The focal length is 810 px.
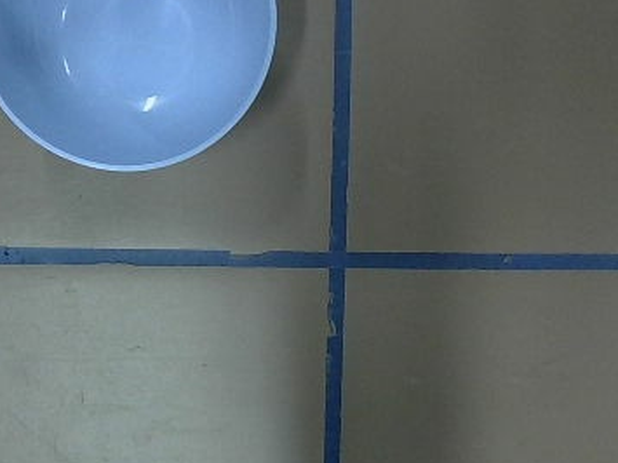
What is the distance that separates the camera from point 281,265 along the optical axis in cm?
48.3

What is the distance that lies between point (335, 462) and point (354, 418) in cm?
3.0

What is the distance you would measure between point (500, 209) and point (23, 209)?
28.4 cm

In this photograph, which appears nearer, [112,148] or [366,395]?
[112,148]

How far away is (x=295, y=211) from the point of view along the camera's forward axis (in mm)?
482

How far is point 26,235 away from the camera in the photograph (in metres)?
0.47

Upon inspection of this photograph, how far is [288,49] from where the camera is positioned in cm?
47.7

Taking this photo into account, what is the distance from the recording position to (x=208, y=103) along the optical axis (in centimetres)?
44.1

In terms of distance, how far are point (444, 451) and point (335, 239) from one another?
14.8 centimetres

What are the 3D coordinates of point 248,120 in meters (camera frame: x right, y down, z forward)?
(-0.036, -0.065, 0.477)

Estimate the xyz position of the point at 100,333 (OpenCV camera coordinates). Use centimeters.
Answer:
(-12.5, 6.1, 47.6)

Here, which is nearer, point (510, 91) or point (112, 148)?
point (112, 148)

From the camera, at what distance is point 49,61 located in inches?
17.51

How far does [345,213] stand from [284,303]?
65 mm

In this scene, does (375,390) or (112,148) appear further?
(375,390)

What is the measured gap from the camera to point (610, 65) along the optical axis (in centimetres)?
49.2

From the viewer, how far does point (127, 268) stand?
1.561 ft

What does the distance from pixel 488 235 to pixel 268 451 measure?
18.7cm

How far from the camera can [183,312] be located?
1.574ft

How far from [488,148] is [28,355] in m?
0.30

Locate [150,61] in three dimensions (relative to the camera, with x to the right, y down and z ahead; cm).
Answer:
(-9.0, -9.6, 46.0)
